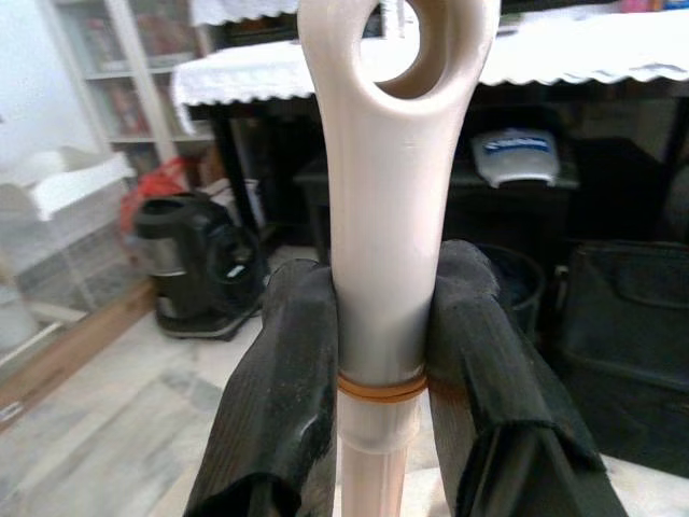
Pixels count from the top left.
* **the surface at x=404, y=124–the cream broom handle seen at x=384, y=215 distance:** 0.016 metres
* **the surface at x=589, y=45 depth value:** 0.875 metres
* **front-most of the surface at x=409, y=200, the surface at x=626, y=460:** The surface at x=409, y=200
